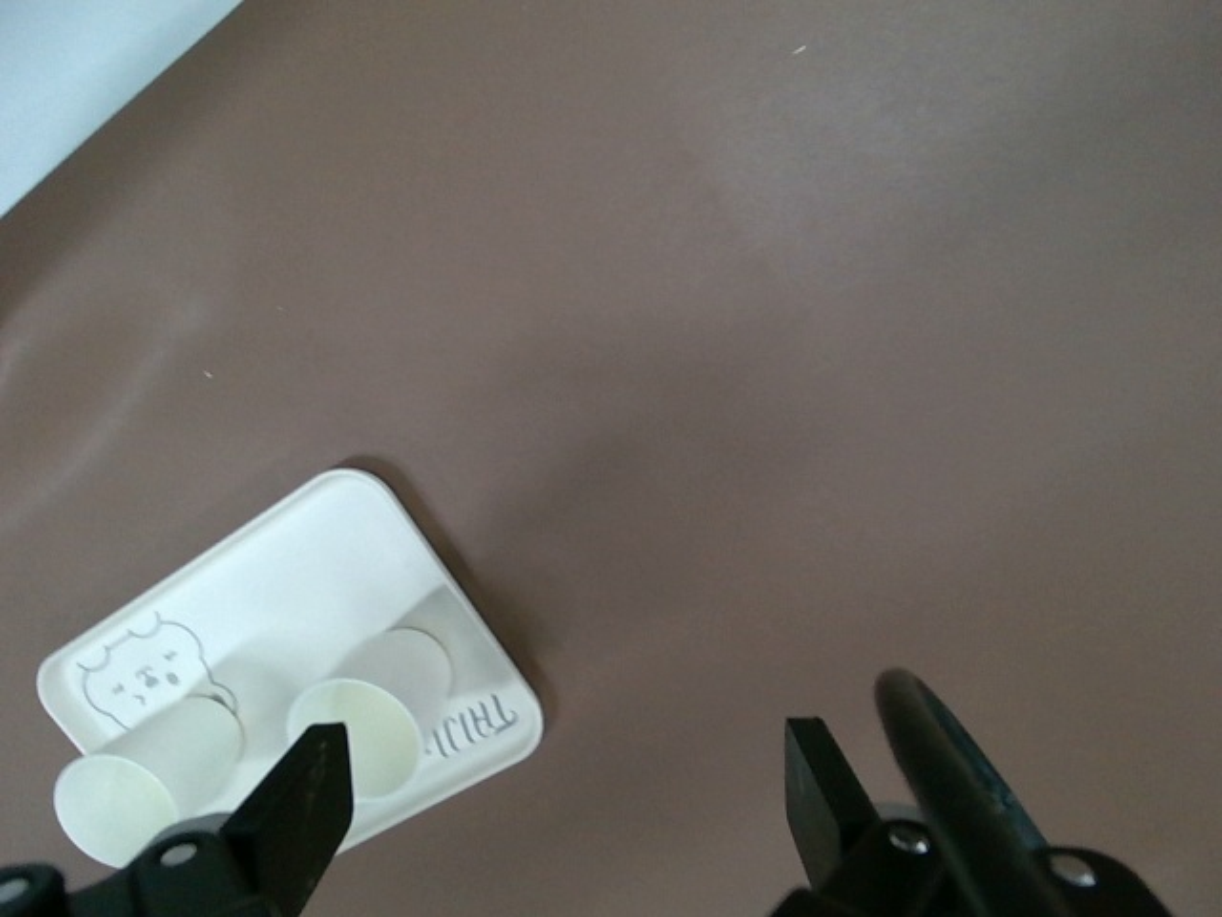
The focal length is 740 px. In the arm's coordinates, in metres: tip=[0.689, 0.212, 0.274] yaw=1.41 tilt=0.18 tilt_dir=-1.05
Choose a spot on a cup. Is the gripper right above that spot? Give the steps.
Cup: at (121, 793)
Going straight down, the gripper lands at: (659, 455)
Error right in the picture ≈ -0.299 m
Error up in the picture ≈ -0.180 m
Picture right, in the arm's axes = (cos(yaw), sin(yaw)) = (cos(1.41), sin(1.41)) = (0.160, 0.987)
Picture up, in the arm's axes = (-sin(yaw), cos(yaw)) = (-0.987, 0.160)
Move = error right × picture right + error up × picture up = -0.299 × (0.160, 0.987) + (-0.180) × (-0.987, 0.160) = (0.130, -0.324) m
Target = tip + move = (0.689, 0.212) + (0.130, -0.324) = (0.819, -0.112) m
Length of the move = √(0.130² + (-0.324)²) = 0.349 m
Lined up (within 0.02 m)? 0.349 ≥ 0.02, so no
